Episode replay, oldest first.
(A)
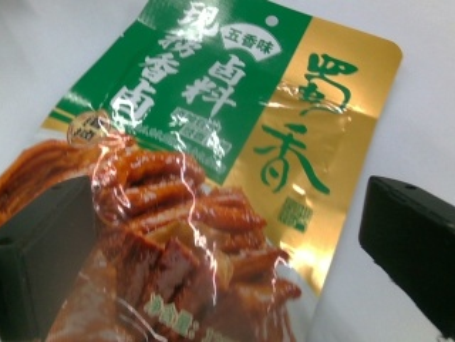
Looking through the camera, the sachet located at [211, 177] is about 149 mm away.
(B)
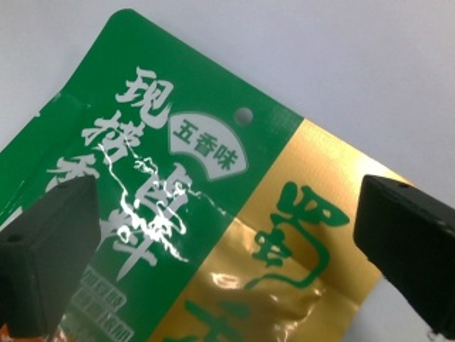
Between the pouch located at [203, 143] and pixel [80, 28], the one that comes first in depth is the pouch located at [203, 143].
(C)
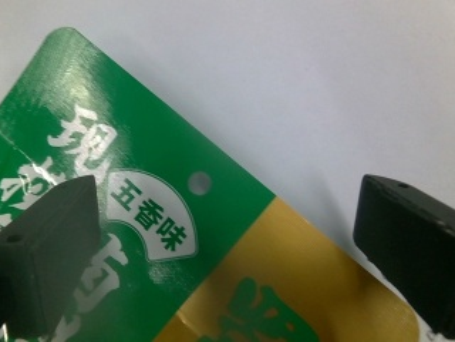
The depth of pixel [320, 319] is 100 mm.
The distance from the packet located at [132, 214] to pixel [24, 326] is 51 mm.
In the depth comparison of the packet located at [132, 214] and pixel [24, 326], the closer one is pixel [24, 326].
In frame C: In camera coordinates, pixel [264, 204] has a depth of 106 mm.
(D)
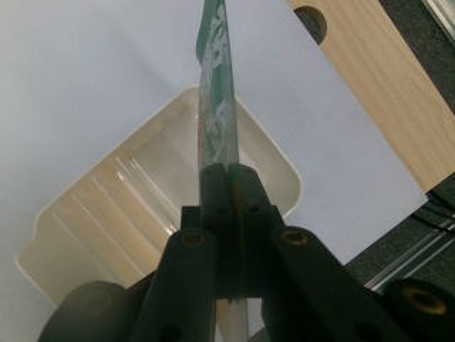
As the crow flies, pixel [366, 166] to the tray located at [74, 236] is 331 mm.
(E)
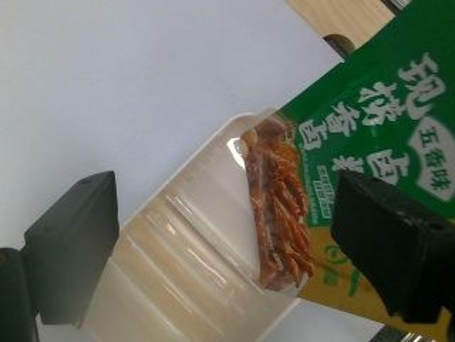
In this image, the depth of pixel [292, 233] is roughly 286 mm.
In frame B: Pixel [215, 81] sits 143 mm from the camera.
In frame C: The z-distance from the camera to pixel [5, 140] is 111 mm.
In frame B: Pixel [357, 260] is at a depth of 127 mm.
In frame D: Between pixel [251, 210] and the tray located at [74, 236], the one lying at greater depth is the tray located at [74, 236].
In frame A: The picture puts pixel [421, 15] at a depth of 232 mm.
